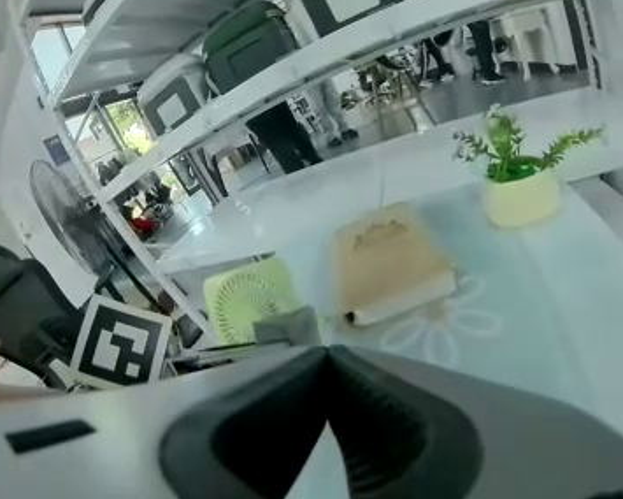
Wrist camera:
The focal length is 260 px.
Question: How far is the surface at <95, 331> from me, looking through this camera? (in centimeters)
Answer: 16.4

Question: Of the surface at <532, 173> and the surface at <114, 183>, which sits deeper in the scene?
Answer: surface at <114, 183>

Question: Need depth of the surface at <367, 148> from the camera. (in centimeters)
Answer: 110.0

